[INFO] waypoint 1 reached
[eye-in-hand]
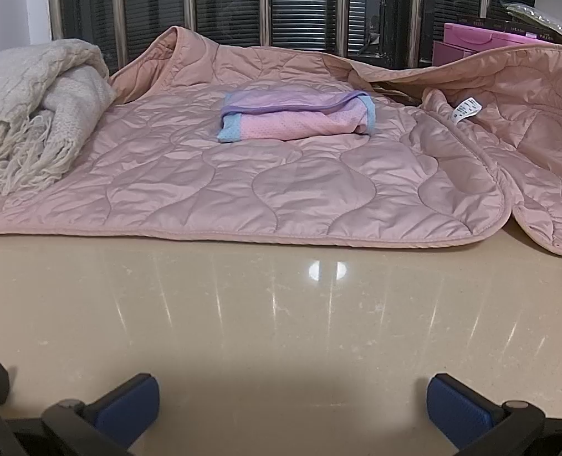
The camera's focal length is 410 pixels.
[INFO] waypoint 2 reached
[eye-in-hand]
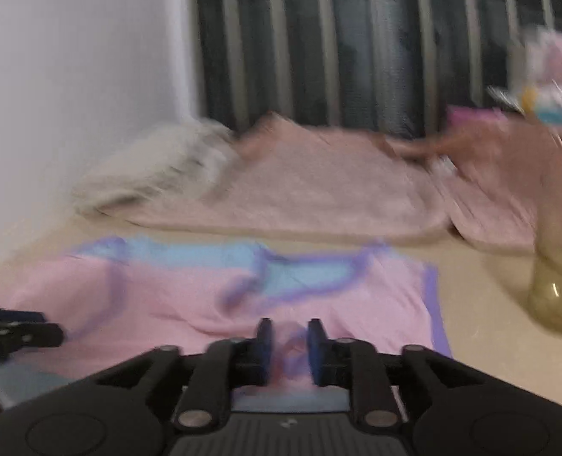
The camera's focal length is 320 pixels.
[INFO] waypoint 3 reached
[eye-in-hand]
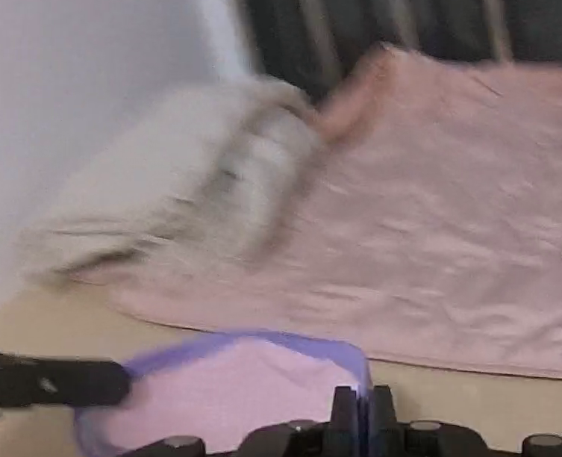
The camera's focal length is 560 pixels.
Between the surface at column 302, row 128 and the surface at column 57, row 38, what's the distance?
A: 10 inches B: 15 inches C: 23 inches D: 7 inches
B
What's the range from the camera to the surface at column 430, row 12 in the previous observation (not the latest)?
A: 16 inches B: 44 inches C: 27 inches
C
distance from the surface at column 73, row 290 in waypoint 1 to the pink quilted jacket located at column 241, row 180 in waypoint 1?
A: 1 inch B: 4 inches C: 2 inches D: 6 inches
D
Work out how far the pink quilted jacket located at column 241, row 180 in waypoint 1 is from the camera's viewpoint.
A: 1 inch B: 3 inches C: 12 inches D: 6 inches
C
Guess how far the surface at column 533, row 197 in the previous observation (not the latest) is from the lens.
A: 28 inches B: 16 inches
B
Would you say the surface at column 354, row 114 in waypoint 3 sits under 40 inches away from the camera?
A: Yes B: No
A
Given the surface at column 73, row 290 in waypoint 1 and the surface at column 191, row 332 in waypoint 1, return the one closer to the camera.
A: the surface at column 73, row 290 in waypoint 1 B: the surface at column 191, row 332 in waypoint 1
B
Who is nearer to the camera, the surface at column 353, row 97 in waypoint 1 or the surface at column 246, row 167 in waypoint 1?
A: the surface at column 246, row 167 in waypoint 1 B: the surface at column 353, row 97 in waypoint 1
A
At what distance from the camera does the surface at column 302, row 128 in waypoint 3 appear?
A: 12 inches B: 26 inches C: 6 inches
B
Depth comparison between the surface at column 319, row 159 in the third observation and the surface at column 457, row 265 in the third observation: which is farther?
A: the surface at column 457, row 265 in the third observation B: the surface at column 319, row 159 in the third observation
B
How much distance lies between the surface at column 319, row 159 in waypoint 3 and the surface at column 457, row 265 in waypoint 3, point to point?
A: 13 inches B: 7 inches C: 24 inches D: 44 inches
A
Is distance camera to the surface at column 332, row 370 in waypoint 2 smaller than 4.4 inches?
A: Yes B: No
A
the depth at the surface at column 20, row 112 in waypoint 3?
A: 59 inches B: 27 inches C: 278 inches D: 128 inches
B
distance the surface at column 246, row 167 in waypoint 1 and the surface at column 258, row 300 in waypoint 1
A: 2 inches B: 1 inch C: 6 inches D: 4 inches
C
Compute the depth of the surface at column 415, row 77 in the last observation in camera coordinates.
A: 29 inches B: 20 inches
A
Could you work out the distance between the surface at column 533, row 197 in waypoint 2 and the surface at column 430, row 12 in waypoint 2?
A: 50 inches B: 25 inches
B
